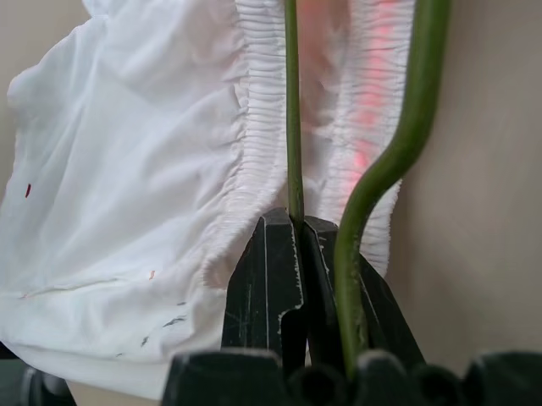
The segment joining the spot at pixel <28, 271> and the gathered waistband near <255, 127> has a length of 23.8cm.
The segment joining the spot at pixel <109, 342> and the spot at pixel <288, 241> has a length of 16.5cm.
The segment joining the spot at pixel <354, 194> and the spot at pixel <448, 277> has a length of 7.8cm.
